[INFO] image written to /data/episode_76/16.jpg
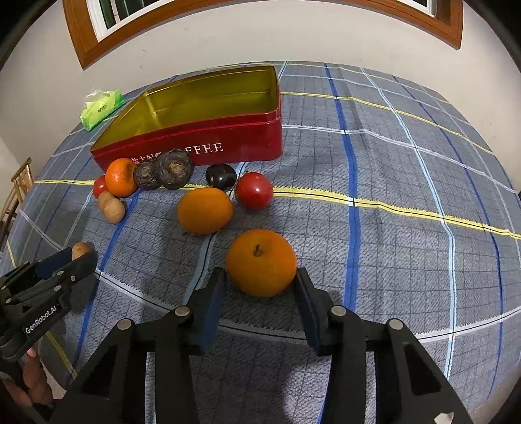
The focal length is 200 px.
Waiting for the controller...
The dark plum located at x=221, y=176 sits 15.7 centimeters from the camera.
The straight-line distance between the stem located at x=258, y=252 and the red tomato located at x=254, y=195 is 5.0 centimeters.
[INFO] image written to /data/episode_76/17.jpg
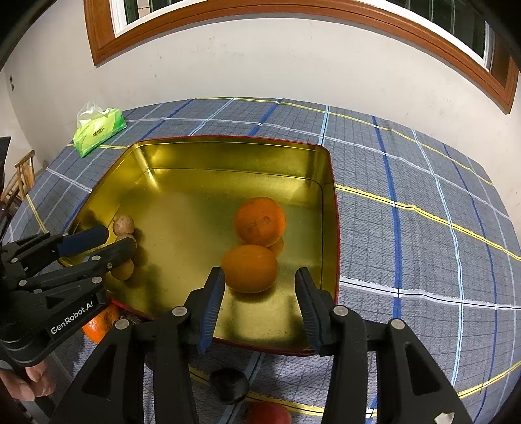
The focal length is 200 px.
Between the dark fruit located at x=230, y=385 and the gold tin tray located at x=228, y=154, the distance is 21.2 centimeters.
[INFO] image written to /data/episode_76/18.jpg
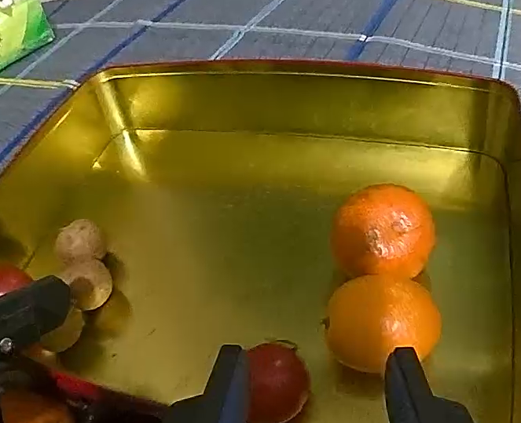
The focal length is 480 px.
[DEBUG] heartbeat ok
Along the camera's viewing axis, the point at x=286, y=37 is 36.8 centimeters out.
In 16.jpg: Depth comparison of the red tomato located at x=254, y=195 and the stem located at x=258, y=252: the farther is the red tomato.
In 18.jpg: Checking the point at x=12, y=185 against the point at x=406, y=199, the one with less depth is the point at x=406, y=199.
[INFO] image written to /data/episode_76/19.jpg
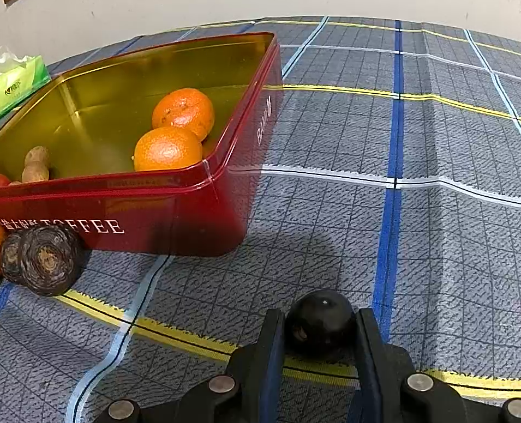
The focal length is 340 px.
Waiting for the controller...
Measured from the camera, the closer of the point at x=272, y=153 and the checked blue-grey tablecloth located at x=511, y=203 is the checked blue-grey tablecloth located at x=511, y=203.
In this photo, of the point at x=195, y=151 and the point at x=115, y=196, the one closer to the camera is the point at x=115, y=196.
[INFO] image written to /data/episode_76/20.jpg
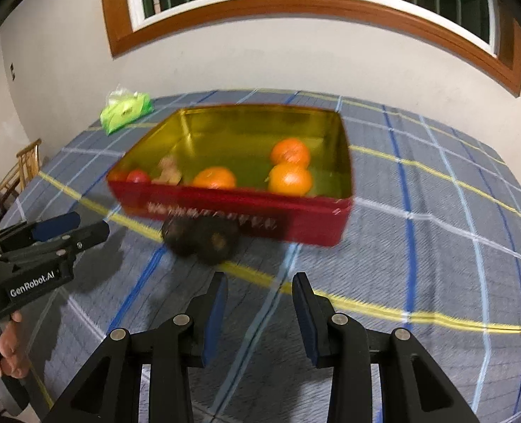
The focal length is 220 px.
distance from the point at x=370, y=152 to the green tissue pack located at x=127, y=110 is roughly 52.0 centimeters
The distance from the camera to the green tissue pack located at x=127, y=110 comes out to 41.1 centimeters.
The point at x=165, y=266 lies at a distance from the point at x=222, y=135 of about 21.6 centimeters.
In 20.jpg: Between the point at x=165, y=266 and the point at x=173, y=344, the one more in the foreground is the point at x=173, y=344.
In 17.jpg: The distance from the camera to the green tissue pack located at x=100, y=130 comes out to 30.8 centimeters.
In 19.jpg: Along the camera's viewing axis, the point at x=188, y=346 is 12.8 centimeters out.
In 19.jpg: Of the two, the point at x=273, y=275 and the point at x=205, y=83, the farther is the point at x=205, y=83.
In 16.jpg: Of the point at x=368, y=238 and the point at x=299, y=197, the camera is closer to the point at x=368, y=238.
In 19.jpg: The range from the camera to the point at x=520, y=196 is 15.3 centimeters.
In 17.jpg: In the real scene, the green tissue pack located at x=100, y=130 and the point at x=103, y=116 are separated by 3.6 centimeters, point to point.
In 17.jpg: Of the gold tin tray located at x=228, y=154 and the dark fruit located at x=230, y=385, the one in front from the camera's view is the dark fruit.
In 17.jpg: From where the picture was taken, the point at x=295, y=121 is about 31.1 centimeters away.
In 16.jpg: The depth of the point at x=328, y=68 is 36.1 centimeters.
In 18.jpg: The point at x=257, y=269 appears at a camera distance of 21.4 centimeters.
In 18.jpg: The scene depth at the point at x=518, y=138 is 18.7 centimeters.
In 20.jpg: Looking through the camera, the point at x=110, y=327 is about 12.5 centimeters away.
